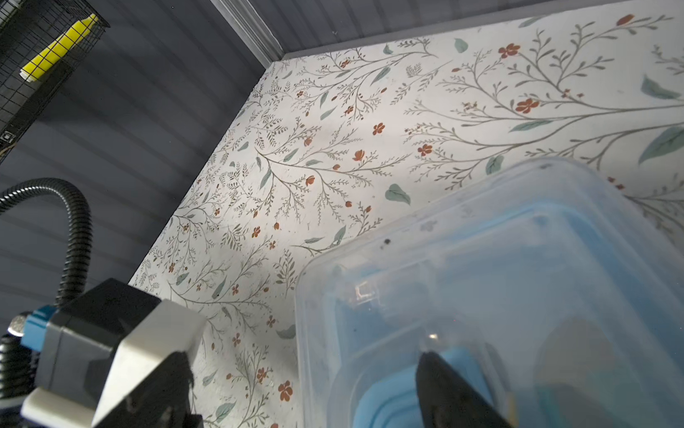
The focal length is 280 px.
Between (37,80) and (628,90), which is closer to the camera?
(628,90)

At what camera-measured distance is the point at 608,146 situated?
0.234m

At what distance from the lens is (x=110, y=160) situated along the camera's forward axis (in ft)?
1.629

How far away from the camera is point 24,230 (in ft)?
1.417

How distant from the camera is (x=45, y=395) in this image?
8.3 cm

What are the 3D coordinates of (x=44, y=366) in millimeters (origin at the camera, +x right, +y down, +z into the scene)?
(-99, 48, 82)

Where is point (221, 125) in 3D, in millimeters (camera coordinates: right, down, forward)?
(-292, -198, 634)

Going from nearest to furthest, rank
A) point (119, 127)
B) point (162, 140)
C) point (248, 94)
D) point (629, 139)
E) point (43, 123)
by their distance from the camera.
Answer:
point (629, 139) < point (43, 123) < point (119, 127) < point (162, 140) < point (248, 94)

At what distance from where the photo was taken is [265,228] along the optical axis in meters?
0.389

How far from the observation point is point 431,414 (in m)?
0.094

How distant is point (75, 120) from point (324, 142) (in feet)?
1.512

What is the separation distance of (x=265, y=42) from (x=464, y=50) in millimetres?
475

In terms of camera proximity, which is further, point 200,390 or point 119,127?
point 119,127

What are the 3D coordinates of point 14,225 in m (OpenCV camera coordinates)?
(-0.581, 0.020, 0.421)

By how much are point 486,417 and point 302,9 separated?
0.622 m

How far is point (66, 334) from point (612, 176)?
31.5 cm

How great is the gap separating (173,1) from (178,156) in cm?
28.8

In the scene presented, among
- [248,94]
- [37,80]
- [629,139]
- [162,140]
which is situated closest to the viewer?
[629,139]

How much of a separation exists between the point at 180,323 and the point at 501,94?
0.328 metres

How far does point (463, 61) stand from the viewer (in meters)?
0.340

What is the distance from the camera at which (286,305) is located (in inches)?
12.30

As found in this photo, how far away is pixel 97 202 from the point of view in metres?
0.498

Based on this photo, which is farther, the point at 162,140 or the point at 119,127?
the point at 162,140
